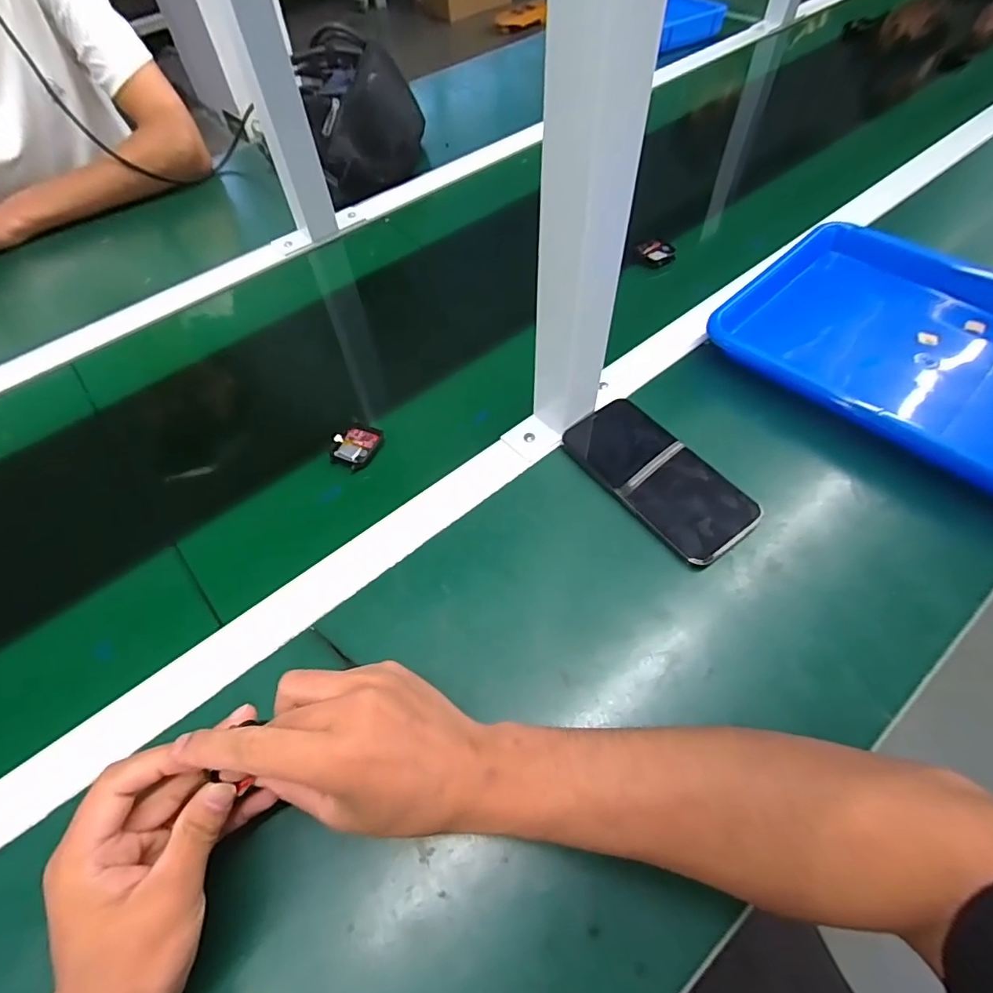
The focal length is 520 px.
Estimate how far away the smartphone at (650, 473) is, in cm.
42.7
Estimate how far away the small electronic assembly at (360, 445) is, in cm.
46.7
